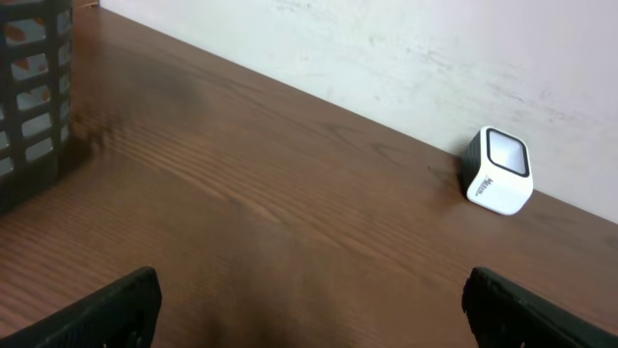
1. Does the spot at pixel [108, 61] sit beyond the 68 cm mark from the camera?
No
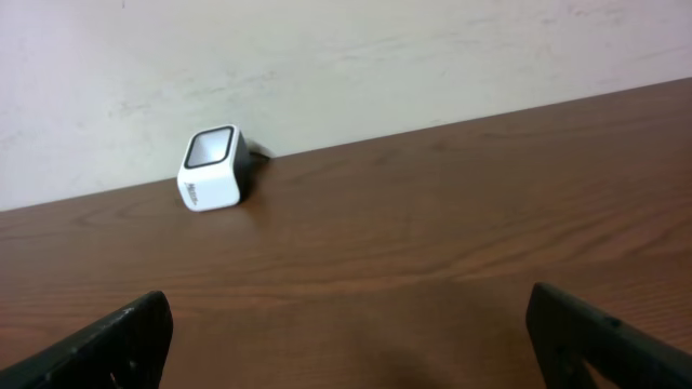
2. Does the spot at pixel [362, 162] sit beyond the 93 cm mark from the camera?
No
